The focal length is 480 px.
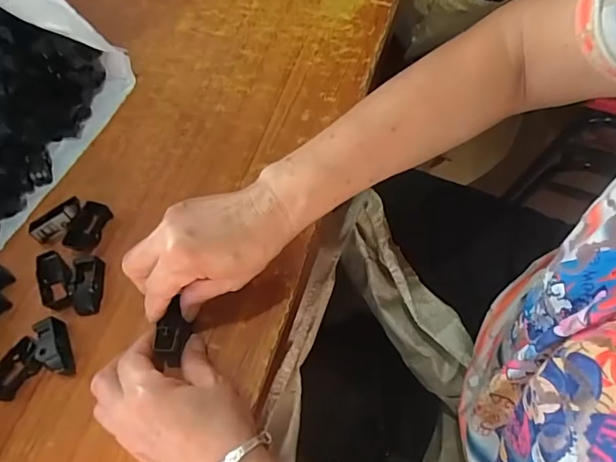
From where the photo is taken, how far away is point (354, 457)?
75.3cm

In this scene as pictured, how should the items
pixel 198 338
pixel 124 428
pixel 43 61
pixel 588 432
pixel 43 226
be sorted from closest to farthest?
pixel 588 432
pixel 124 428
pixel 198 338
pixel 43 226
pixel 43 61

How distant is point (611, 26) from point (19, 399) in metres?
0.499

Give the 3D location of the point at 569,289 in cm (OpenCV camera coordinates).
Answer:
(15.6, 3.5, 27.9)

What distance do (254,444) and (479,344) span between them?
0.928ft

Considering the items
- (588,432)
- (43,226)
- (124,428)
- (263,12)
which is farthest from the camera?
(263,12)

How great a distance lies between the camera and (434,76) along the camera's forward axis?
1.146 feet

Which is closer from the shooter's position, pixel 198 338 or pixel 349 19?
pixel 198 338

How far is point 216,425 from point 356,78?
0.376 m

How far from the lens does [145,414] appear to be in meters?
0.320

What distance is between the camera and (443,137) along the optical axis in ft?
1.189

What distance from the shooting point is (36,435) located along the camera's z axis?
15.28 inches

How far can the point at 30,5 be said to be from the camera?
1.514 feet

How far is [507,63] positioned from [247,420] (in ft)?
1.013

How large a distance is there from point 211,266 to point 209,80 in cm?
28.9

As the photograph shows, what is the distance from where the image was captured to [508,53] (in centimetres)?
33.2

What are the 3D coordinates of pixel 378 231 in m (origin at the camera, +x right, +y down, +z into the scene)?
(0.086, 0.000, 0.574)

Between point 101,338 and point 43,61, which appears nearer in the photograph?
point 101,338

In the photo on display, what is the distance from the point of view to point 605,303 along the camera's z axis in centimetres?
24.0

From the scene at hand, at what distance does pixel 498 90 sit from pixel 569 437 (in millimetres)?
234

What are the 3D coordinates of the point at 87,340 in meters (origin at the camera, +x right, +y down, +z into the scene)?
(-0.191, 0.095, 0.422)

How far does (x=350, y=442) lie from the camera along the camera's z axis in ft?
2.525
